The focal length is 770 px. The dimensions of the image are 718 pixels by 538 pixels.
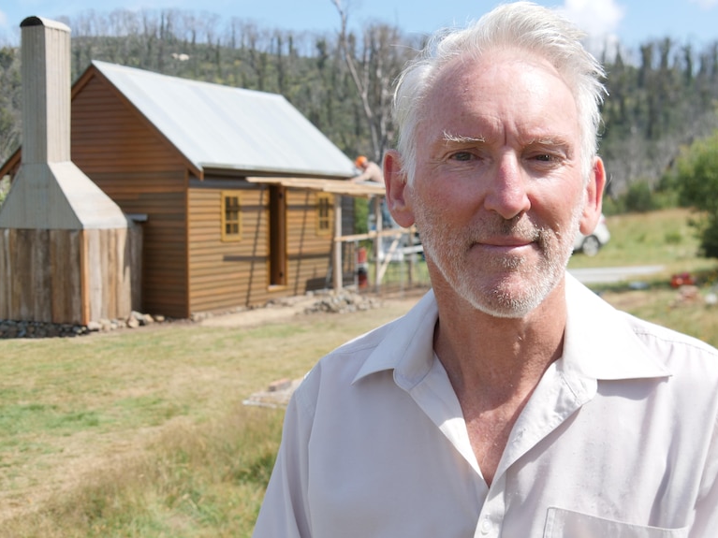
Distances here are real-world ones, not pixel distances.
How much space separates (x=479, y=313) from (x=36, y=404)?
1618 mm

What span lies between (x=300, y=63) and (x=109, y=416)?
201 centimetres

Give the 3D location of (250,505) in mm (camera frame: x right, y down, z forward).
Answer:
(-457, 996, 3266)

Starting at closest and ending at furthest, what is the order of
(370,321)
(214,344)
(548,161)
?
(548,161), (214,344), (370,321)

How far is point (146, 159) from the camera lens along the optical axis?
3200 millimetres

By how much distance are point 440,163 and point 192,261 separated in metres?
1.98

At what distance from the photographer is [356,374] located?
1.88m

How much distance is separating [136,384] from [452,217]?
1865 millimetres

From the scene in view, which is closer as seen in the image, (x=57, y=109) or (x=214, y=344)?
(x=57, y=109)

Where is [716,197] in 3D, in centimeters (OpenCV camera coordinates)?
(686, -136, 1477)

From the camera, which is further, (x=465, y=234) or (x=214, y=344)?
(x=214, y=344)

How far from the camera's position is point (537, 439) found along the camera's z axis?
1621 millimetres

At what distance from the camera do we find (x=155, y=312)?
11.0 ft

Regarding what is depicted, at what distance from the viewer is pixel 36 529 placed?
2250 millimetres

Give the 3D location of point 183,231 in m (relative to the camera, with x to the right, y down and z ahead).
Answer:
(-0.79, -0.17, 3.47)

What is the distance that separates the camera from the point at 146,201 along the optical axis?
312 centimetres

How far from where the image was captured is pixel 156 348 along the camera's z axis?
3.36m

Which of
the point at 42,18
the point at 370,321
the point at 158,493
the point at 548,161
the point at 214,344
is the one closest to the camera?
the point at 548,161

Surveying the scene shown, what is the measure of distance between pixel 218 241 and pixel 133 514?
63.9 inches

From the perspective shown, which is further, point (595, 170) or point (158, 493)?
point (158, 493)

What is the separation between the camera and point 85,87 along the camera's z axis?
2.89 m

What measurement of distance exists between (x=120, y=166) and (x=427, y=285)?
22.6ft

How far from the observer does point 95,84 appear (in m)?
2.90
